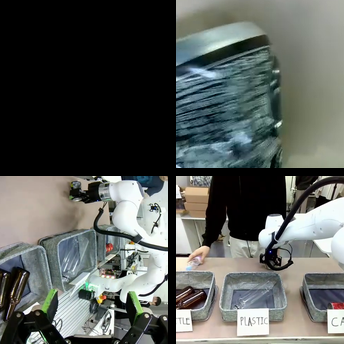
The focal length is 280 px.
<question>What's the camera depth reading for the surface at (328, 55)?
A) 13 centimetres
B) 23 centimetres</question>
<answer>A</answer>
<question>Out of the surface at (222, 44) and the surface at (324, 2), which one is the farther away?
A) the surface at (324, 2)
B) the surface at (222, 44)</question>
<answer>A</answer>
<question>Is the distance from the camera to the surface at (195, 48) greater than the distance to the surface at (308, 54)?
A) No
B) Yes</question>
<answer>A</answer>
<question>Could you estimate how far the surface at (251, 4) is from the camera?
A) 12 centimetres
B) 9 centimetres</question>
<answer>A</answer>
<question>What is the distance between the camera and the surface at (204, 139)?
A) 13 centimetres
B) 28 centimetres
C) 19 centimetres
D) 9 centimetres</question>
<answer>D</answer>
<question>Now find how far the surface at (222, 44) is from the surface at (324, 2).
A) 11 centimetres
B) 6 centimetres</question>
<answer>B</answer>
